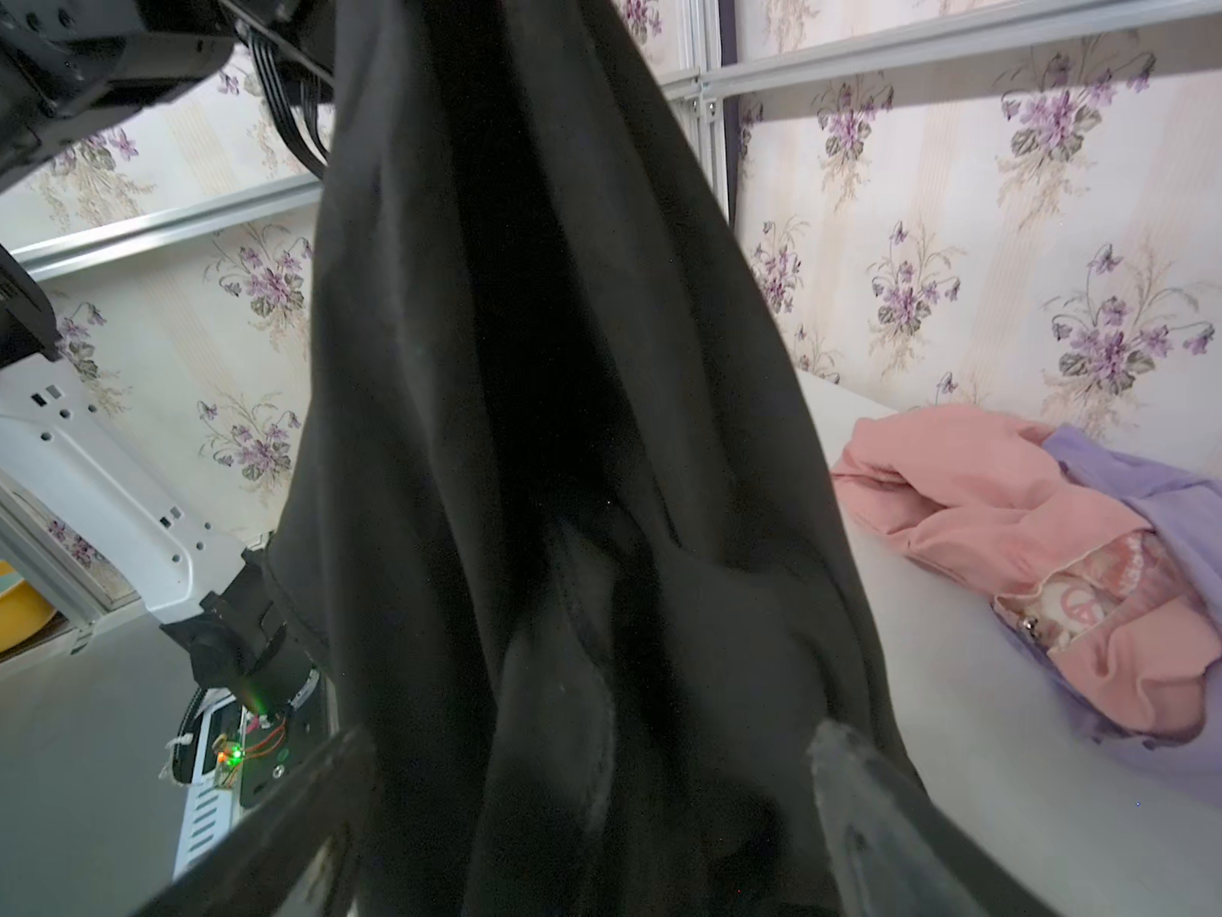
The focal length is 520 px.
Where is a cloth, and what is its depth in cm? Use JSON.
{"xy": [948, 479], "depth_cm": 45.0}
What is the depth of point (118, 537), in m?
0.38
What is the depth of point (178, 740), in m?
0.49
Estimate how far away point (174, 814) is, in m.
0.44
